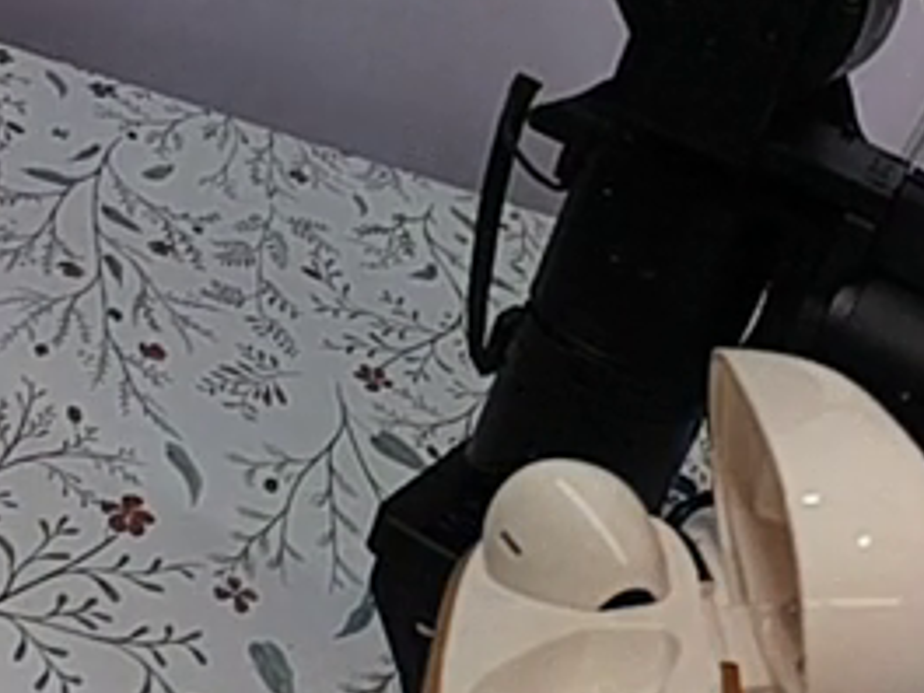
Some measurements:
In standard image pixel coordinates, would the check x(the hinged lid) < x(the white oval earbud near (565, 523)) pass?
No

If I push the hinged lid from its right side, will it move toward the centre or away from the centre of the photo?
Toward the centre

